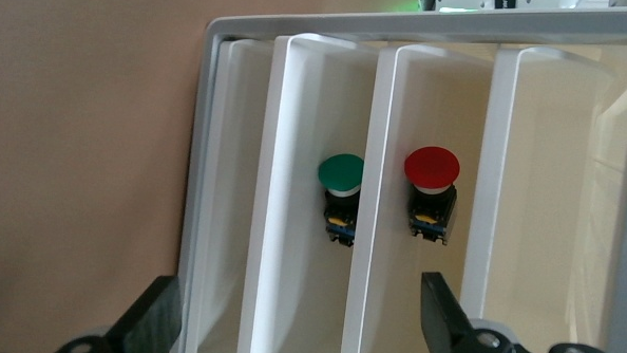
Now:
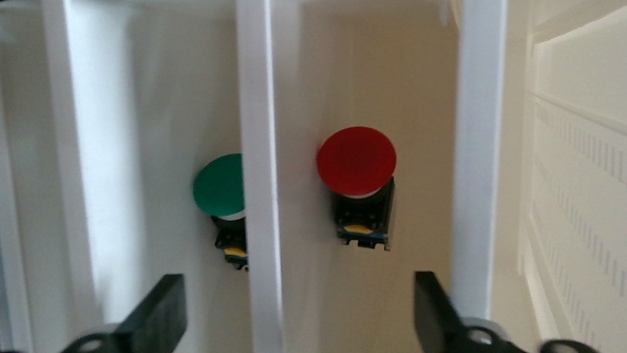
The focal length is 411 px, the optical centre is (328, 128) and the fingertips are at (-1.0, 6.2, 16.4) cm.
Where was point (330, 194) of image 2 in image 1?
[410, 192]
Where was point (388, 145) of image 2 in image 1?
[455, 161]
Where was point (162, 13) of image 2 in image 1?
[325, 57]
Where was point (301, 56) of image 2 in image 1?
[406, 94]
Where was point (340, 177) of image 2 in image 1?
[419, 176]
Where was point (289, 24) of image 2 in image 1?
[403, 73]
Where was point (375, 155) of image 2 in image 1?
[444, 167]
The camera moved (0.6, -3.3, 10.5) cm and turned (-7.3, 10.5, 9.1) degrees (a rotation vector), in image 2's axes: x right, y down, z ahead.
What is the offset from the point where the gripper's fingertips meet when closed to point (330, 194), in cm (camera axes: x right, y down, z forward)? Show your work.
Match in image 1: (410, 192)
Lens distortion: small
With the camera's turn undone = (410, 192) rotated by (7.3, -10.5, -9.1) degrees = (338, 131)
Shift in y = 131 - 194 = -63 px
Pixels from centre = 131 - 128 = 3 px
Depth = (focal length · move down - pixels from centre · move ahead) / shift = (411 · (-3.3) - 3 · 10.5) / (-63) = (-1356.3 - 31.5) / (-63) = -1387.8 / (-63) = 22.0 cm
Right of the camera = (x - centre x) · depth / focal length = (330 - 328) · 22.0 / 411 = 0.1 cm
Down from the camera = (y - centre y) · depth / focal length = (194 - 128) · 22.0 / 411 = 3.5 cm
Offset = (right, down, depth) - fingertips = (0.1, 3.5, 22.0) - (-1.0, 6.2, 16.4) = (1.1, -2.7, 5.6) cm
Between the fingers? no
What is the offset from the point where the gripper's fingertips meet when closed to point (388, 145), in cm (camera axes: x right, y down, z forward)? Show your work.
Match in image 1: (455, 161)
Lens distortion: small
With the camera's turn undone = (455, 161) rotated by (7.3, -10.5, -9.1) degrees = (376, 94)
Shift in y = 94 - 145 = -51 px
Pixels from centre = 94 - 128 = -34 px
Depth = (focal length · move down - pixels from centre · move ahead) / shift = (411 · (-3.3) - (-34) · 10.5) / (-51) = (-1356.3 - (-357)) / (-51) = -999.3 / (-51) = 19.6 cm
Right of the camera = (x - centre x) · depth / focal length = (388 - 328) · 19.6 / 411 = 2.9 cm
Down from the camera = (y - centre y) · depth / focal length = (145 - 128) · 19.6 / 411 = 0.8 cm
Offset = (right, down, depth) - fingertips = (2.9, 0.8, 19.6) - (-1.0, 6.2, 16.4) = (3.9, -5.4, 3.2) cm
Between the fingers? no
